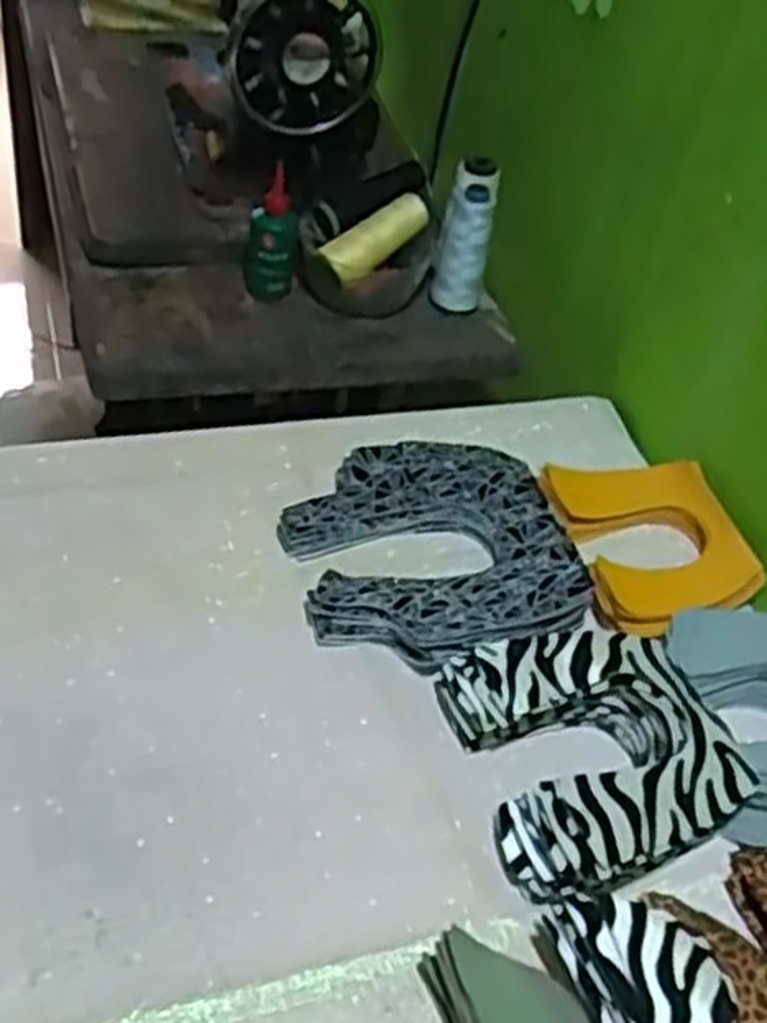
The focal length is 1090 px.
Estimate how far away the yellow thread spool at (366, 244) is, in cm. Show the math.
Edges: (330, 269), (427, 207)
Real size ≈ 10.3 cm
Apparent size = √((427 - 330)² + (269 - 207)²) = 115 px
Distance from the camera = focal length × real size / apparent size = 1090 × 10.3 / 115 = 97.6 cm
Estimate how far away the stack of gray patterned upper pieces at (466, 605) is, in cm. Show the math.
Edges: (281, 545), (576, 547)
Real size ≈ 20.4 cm
Apparent size = √((576 - 281)² + (547 - 545)²) = 295 px
Distance from the camera = focal length × real size / apparent size = 1090 × 20.4 / 295 = 75.4 cm
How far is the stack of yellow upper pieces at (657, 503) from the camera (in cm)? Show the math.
Edges: (584, 469), (659, 634)
Real size ≈ 13.0 cm
Apparent size = √((659 - 584)² + (634 - 469)²) = 181 px
Distance from the camera = focal length × real size / apparent size = 1090 × 13.0 / 181 = 78.3 cm
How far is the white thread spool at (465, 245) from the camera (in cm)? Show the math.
Edges: (478, 156), (452, 313)
Real size ≈ 14.4 cm
Apparent size = √((478 - 452)² + (313 - 156)²) = 159 px
Distance from the camera = focal length × real size / apparent size = 1090 × 14.4 / 159 = 98.7 cm
